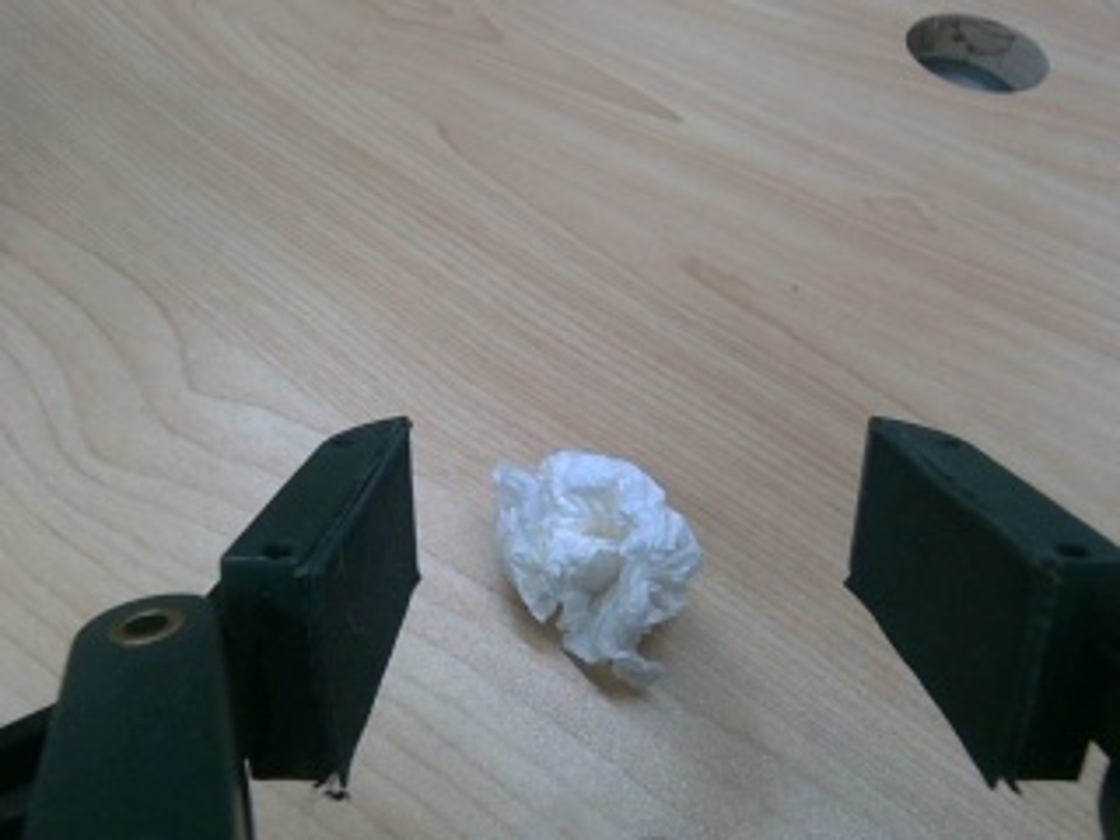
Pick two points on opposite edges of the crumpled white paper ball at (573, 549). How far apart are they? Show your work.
Actual size ≈ 3.8 cm
Edge pixels: (496, 517), (686, 596)
Size in the image = √((686 − 496)² + (596 − 517)²) = 206 px
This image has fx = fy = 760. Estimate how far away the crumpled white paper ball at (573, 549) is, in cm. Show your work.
Distance = focal length × actual size / size in the image = 760 × 3.8 / 206 = 14.0 cm
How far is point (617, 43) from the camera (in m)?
0.269
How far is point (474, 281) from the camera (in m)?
0.204
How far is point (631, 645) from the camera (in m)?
0.144
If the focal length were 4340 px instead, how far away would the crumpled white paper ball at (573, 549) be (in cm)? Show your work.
Distance = focal length × actual size / size in the image = 4340 × 3.8 / 206 = 80.1 cm
